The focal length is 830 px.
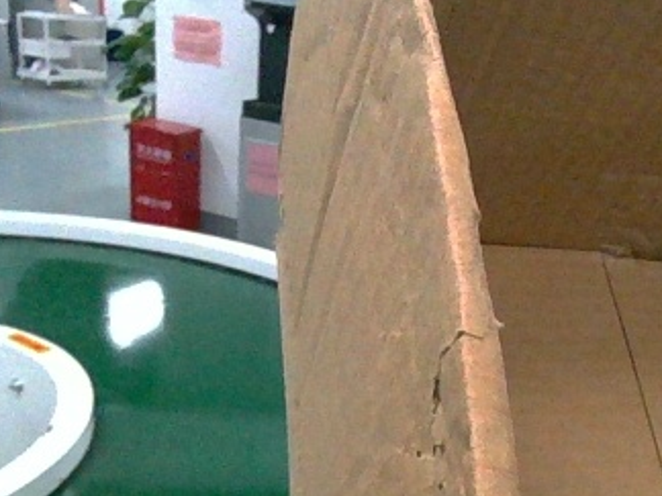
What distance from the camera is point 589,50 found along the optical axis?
285 millimetres

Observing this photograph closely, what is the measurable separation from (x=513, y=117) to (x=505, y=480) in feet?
0.780

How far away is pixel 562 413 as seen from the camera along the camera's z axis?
0.323 m

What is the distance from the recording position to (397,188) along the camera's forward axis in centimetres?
13.7

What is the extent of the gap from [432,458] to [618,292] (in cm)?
28.6

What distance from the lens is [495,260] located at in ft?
1.187

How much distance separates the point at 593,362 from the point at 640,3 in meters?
0.146

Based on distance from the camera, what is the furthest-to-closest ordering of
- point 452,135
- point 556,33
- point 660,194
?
point 660,194 → point 556,33 → point 452,135

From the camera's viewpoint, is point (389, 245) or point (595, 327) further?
point (595, 327)

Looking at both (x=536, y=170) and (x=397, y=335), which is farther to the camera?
(x=536, y=170)

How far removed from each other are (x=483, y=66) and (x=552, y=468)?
152mm

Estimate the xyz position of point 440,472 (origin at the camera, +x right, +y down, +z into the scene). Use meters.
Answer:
(0.014, 0.028, 0.100)

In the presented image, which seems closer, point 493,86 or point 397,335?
point 397,335

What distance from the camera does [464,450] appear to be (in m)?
0.092

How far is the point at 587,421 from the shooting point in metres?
0.323

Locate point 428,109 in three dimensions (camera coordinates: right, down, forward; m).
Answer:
(0.015, -0.021, 0.126)

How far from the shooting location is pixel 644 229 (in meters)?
0.365

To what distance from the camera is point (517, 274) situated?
359 millimetres

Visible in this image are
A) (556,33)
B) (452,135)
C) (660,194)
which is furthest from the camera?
(660,194)

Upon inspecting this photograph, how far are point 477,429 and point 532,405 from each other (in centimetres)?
24.3

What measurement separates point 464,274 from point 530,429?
231 millimetres

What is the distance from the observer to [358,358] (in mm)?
157

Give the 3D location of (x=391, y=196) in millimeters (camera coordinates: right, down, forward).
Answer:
(10, -8, 141)
